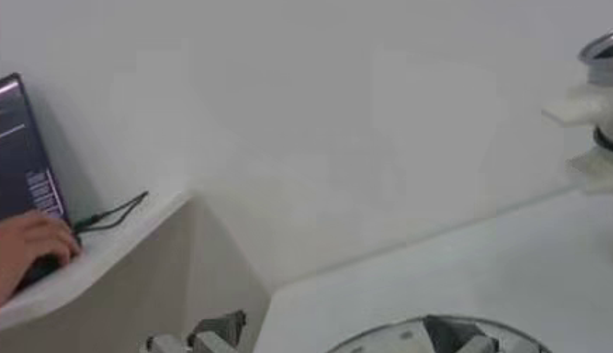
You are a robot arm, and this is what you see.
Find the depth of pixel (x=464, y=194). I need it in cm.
Approximately 66 cm.

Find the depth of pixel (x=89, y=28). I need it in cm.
Approximately 67 cm.

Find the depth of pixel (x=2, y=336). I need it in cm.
Approximately 80 cm.

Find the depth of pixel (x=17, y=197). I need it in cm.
Approximately 68 cm.

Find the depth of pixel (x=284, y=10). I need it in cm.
Approximately 63 cm.

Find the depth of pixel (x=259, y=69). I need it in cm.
Approximately 66 cm.

